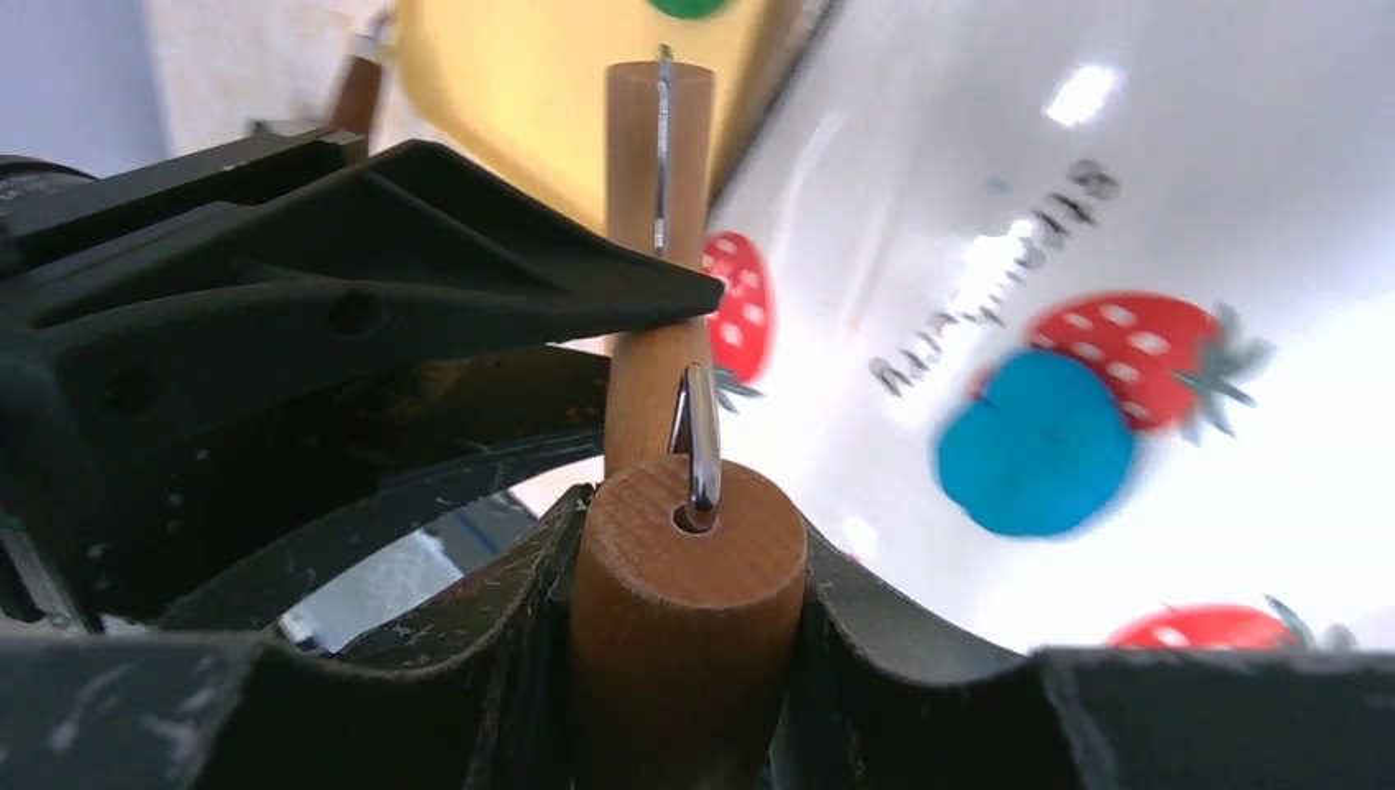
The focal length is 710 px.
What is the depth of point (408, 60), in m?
0.41
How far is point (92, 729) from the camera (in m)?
0.03
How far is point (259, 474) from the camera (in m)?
0.14
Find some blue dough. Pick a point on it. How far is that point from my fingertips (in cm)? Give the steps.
Where the fingertips would meet: pixel (678, 498), depth ≈ 14.9 cm
Blue dough: pixel (1033, 451), depth ≈ 25.7 cm
Ahead = object depth − fingertip depth = 25.7 − 14.9 = 10.8 cm
Right of the fingertips ≈ 12.6 cm
Down from the fingertips ≈ -0.2 cm
Total distance = √(ahead² + right² + down²) = √(10.8² + 12.6² + (-0.2)²) = 16.6 cm
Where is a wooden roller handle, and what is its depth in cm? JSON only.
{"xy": [652, 354], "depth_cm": 15.2}
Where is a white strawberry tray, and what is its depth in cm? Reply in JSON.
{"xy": [1053, 242], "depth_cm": 23.0}
